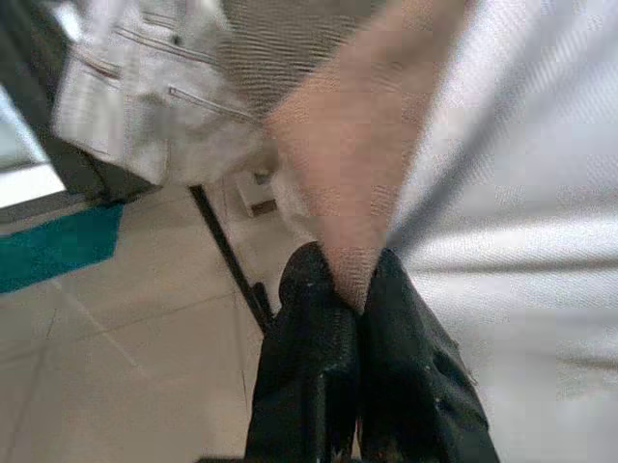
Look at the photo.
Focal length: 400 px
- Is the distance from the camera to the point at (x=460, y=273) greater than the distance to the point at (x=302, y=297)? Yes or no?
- yes
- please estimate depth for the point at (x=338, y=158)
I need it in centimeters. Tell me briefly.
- Approximately 7.7 centimetres.
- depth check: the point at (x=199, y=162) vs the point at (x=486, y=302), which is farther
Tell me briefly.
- The point at (x=199, y=162) lies farther out.
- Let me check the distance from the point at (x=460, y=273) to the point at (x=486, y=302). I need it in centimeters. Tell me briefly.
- roughly 0.9 centimetres
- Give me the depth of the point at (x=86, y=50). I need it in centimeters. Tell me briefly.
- It's about 40.8 centimetres away.
